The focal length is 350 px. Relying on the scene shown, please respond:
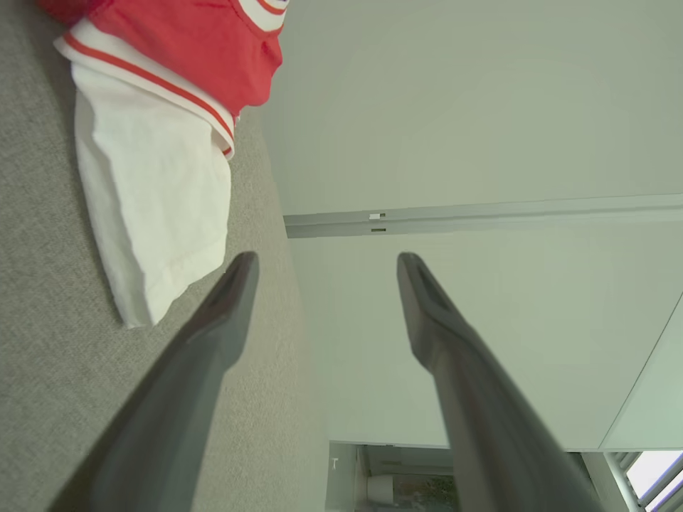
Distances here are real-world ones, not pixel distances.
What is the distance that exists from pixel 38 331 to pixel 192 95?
12.7 centimetres

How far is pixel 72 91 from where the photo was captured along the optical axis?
0.450ft

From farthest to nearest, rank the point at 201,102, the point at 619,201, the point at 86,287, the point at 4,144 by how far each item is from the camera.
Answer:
1. the point at 619,201
2. the point at 201,102
3. the point at 86,287
4. the point at 4,144

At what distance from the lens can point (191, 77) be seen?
158 mm

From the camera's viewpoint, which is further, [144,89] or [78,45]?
[144,89]

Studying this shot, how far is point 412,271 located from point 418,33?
64.8 centimetres

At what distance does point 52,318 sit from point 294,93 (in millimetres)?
630

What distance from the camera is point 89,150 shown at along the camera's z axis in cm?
13.5

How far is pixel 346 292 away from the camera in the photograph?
0.969 meters

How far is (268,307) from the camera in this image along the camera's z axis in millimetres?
358

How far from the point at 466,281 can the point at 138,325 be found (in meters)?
0.851

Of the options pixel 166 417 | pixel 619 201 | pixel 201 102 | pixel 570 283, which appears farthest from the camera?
pixel 570 283

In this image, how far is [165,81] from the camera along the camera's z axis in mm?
154

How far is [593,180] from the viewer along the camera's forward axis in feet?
2.393

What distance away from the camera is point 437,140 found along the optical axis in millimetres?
707

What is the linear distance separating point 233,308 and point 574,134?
80.2 cm

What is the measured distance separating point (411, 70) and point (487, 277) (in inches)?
20.61

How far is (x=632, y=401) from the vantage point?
1.114 metres

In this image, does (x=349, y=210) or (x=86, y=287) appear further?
(x=349, y=210)

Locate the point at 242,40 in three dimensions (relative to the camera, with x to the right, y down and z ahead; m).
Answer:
(-0.052, -0.113, 0.172)

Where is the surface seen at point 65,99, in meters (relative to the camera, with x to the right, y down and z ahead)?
(-0.118, -0.067, 0.134)

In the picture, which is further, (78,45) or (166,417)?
(78,45)

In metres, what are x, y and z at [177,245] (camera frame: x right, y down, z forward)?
(-0.087, -0.006, 0.177)
